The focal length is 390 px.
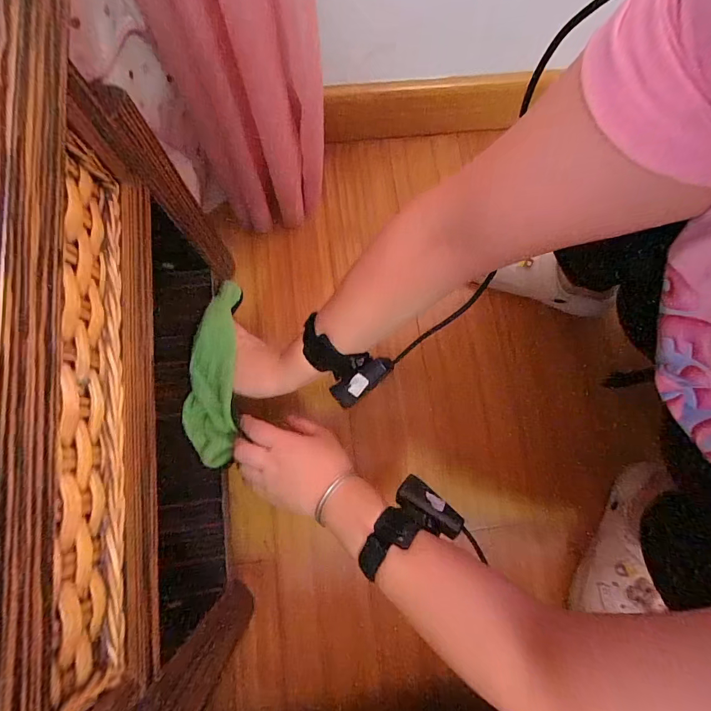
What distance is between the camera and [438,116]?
652 millimetres

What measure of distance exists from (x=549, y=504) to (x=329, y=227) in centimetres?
55.5

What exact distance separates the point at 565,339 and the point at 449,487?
0.976ft

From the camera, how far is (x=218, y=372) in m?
0.435

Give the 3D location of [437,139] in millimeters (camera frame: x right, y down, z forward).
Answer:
(144, -379, 684)

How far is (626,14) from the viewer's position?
0.184 metres

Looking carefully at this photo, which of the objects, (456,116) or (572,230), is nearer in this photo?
(572,230)

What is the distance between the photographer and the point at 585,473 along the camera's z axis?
57.8 centimetres

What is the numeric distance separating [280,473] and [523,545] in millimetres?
383

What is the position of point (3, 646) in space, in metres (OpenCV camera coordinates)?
(-0.113, 0.094, 0.125)

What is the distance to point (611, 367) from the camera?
587 millimetres

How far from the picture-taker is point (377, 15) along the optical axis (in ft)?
1.742

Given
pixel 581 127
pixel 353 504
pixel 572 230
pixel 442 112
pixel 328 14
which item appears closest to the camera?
pixel 581 127

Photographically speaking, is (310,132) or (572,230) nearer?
(572,230)

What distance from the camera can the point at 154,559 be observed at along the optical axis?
283mm

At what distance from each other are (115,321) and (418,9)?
1.887 ft

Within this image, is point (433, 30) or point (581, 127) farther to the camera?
point (433, 30)

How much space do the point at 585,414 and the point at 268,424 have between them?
486 millimetres

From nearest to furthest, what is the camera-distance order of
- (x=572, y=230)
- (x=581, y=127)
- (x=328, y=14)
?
1. (x=581, y=127)
2. (x=572, y=230)
3. (x=328, y=14)

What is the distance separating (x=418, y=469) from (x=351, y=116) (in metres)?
0.583

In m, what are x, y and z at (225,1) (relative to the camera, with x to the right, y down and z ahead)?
(-0.118, -0.320, 0.355)

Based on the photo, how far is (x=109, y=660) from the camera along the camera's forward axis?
8.53 inches

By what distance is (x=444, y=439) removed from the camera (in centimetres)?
64.7
